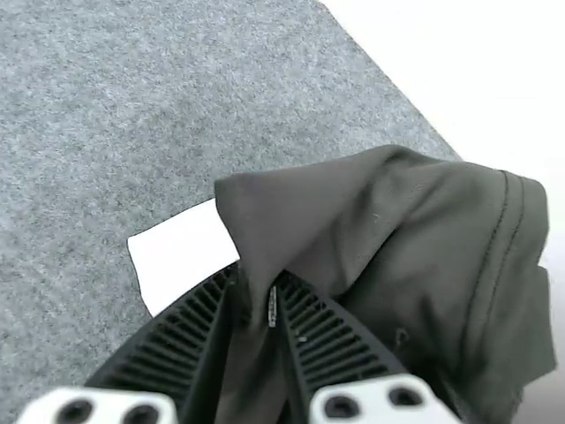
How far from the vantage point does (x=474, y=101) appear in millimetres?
465

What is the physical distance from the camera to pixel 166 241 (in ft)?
1.012

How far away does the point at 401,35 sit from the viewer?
471mm

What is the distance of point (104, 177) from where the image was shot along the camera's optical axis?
12.27 inches

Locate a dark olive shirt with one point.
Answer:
(397, 239)

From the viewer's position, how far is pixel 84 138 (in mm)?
319

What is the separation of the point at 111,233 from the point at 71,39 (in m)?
0.185

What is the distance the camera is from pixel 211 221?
1.086ft

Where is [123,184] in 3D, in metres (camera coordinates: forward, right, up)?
(0.315, -0.116, 0.018)

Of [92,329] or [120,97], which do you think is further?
[120,97]

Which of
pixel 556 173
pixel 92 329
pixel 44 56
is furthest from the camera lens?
pixel 556 173

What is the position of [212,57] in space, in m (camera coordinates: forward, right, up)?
(0.400, -0.059, 0.148)

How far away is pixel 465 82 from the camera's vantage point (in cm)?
45.7

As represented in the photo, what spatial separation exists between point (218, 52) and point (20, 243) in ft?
0.826

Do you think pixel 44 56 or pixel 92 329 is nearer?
pixel 92 329

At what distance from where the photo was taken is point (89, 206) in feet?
0.980

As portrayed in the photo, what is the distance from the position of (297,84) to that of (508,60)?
8.63 inches
